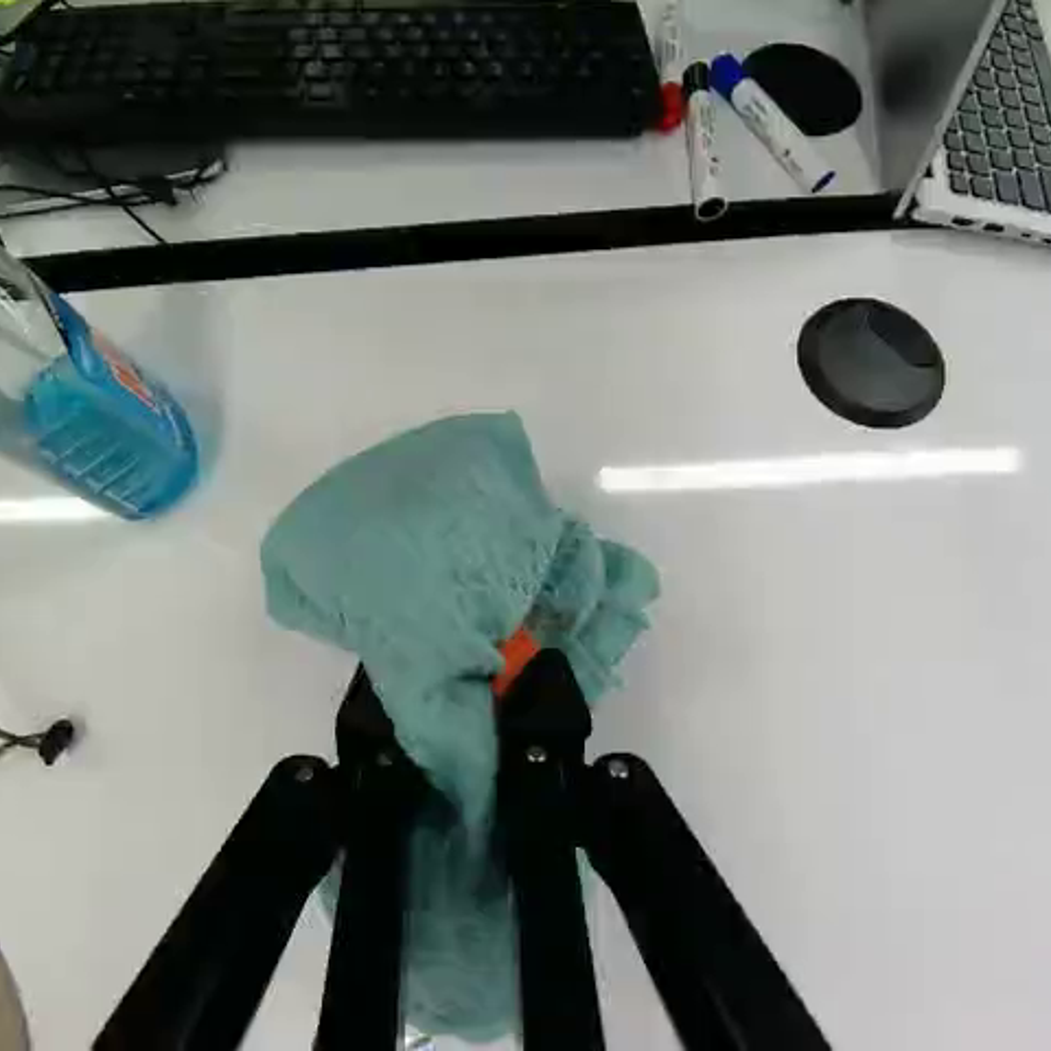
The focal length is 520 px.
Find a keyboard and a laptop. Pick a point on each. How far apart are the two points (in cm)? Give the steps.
Keyboard: pixel (233, 66), depth ~ 33.4 cm
Laptop: pixel (1012, 130), depth ~ 33.7 cm
Offset across the image ~ 52.9 cm
Depth offset = 33.7 - 33.4 = 0.3 cm
Total distance = sqrt(offset across the image**2 + depth offset**2) = sqrt(52.9**2 + 0.3**2) = 52.9 cm
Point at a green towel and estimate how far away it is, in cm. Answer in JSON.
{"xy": [428, 546], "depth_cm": 11.6}
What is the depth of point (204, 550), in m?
0.297
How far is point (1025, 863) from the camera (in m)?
0.250
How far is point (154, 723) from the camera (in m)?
0.274
